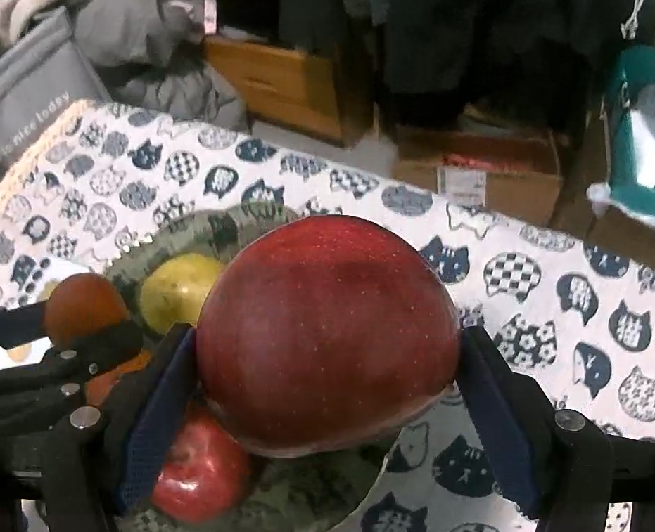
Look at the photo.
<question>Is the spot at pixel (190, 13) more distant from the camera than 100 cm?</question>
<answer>no</answer>
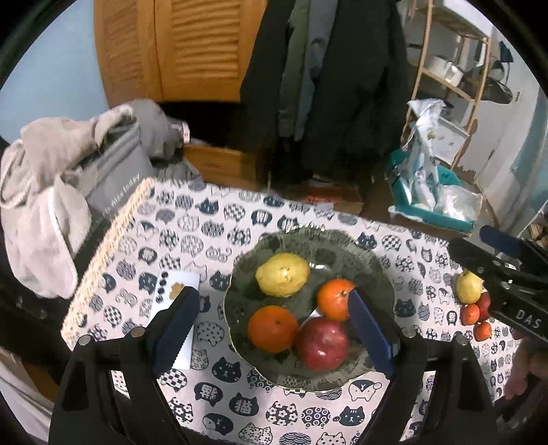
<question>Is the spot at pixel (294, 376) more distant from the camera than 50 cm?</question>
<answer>no</answer>
